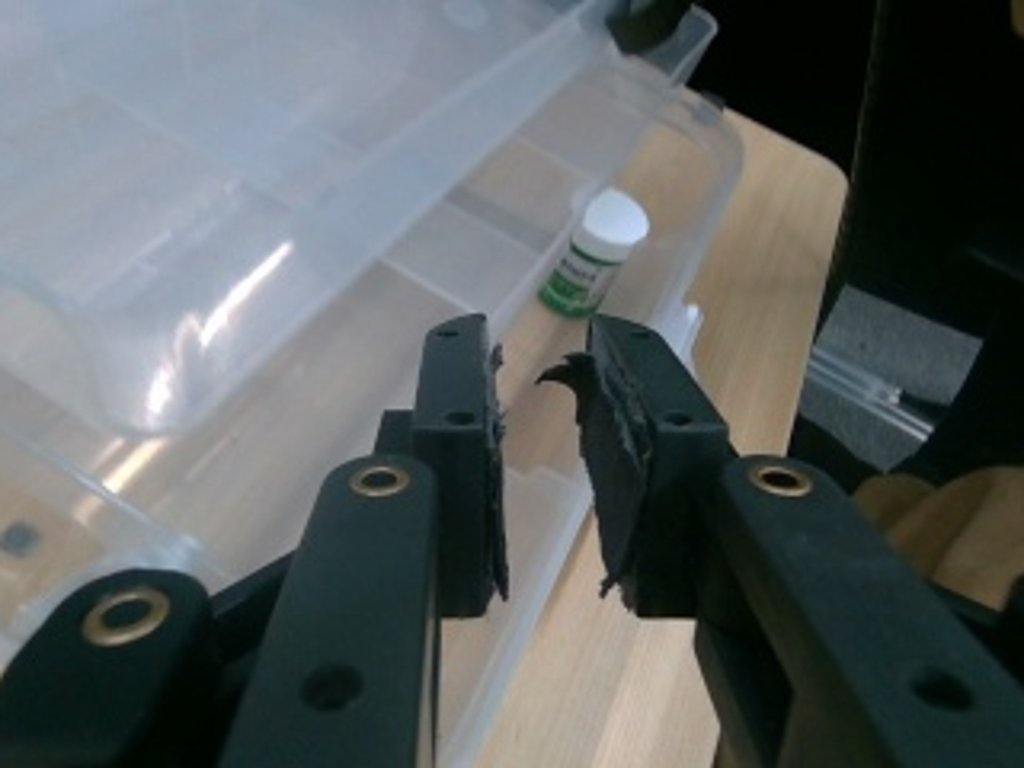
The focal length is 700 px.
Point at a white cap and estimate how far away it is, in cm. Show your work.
Location: (616, 225)
Endpoints: (586, 207), (632, 247)
Size in pixels = sqrt((632 - 586)^2 + (247 - 207)^2) = 61 px
Actual size ≈ 2.9 cm
Distance = focal length * actual size / size in pixels = 700 * 2.9 / 61 = 33.3 cm
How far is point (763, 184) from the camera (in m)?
0.491
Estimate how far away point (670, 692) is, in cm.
25.9
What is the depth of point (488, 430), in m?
0.088
